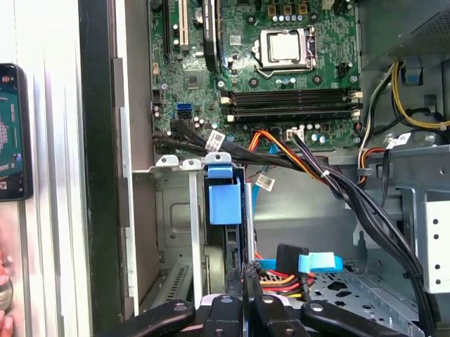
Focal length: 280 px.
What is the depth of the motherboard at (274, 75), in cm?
33.1
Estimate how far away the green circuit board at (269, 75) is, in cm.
33.2
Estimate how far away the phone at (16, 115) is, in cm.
33.8
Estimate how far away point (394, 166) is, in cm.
26.6
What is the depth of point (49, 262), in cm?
34.6
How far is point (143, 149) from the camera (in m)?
0.28
